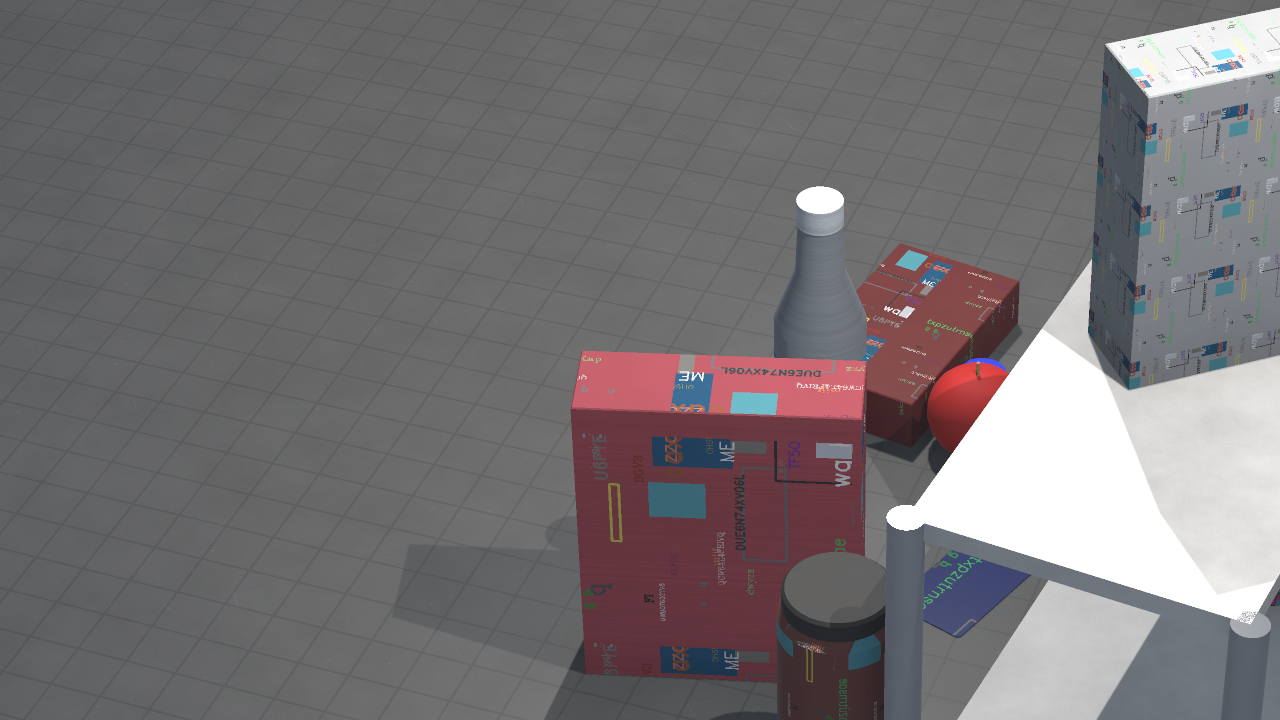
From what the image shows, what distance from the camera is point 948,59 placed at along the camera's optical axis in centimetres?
271.0

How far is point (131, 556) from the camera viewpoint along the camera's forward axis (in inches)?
89.21

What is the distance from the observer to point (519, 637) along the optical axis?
7.187 ft

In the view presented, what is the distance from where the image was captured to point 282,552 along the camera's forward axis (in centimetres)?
226.4

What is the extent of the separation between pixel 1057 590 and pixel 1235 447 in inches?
10.75

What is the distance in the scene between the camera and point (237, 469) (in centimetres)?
233.4

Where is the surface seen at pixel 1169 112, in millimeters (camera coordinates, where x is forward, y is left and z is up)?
(1876, -289, 135)

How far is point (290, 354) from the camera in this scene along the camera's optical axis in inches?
95.84

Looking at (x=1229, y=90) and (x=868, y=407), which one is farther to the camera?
(x=868, y=407)

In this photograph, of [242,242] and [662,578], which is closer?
[662,578]

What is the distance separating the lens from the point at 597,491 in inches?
81.44

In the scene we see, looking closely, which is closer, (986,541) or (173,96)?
(986,541)

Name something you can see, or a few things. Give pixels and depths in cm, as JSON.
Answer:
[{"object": "box", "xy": [926, 332], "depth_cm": 236.7}]

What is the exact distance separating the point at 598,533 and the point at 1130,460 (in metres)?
0.34

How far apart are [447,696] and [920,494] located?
0.36 metres

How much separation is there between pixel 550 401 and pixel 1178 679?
1.646ft

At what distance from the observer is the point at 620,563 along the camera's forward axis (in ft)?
6.90

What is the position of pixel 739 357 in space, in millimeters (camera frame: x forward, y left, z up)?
(2064, -60, 2)
